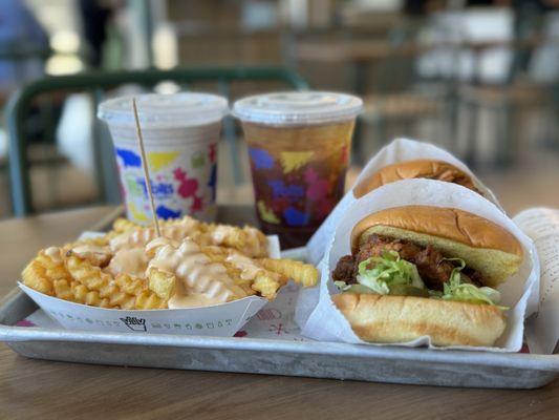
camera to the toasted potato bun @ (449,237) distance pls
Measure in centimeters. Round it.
Approximately 58 centimeters.

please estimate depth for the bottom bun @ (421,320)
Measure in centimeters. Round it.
Maybe 53 centimeters.

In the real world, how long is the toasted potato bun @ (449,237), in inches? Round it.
It measures roughly 4 inches.

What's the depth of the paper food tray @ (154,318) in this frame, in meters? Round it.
Estimated at 0.56 meters.

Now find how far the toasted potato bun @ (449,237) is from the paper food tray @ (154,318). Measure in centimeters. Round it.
Roughly 19 centimeters.

